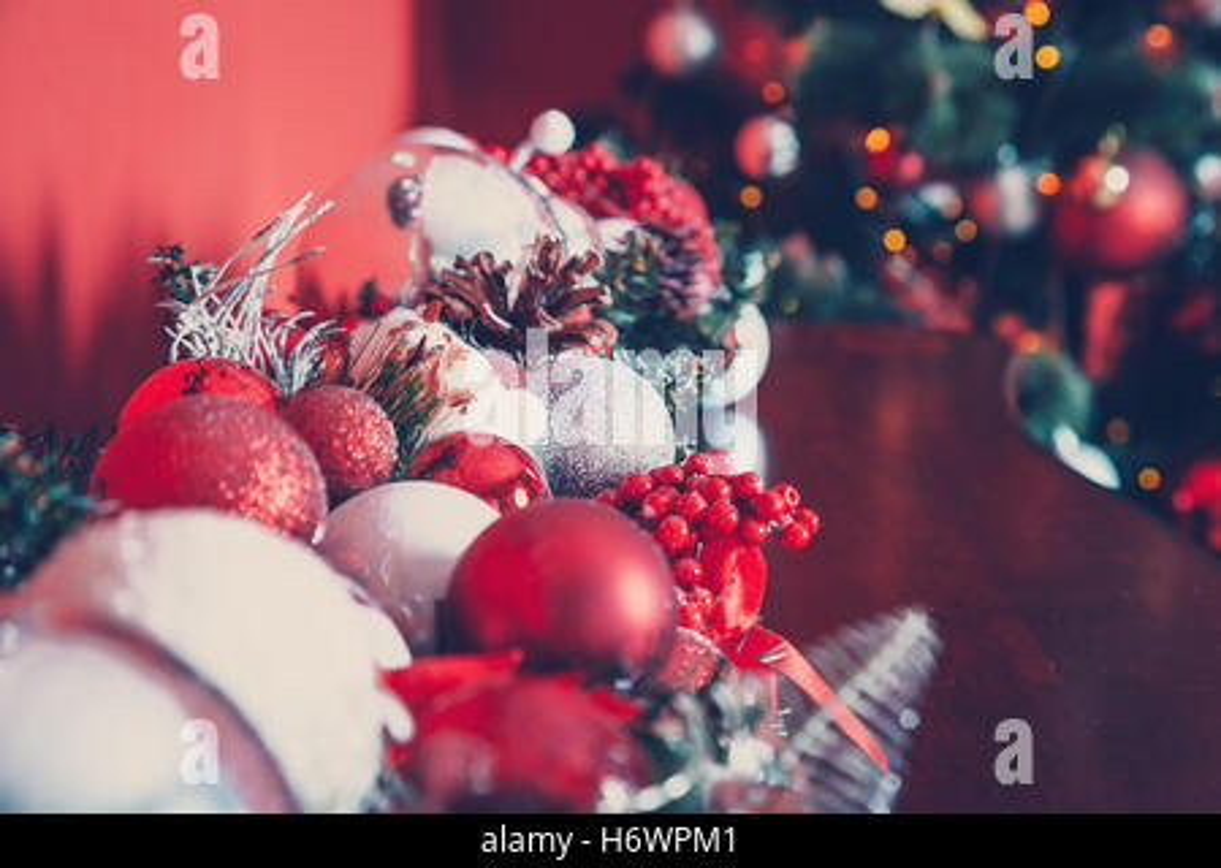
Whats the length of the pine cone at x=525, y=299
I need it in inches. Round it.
3 inches
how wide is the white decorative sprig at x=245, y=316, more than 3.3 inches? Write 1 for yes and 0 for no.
0
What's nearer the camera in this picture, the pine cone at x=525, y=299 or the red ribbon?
the red ribbon
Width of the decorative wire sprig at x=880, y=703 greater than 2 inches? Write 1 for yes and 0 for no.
0
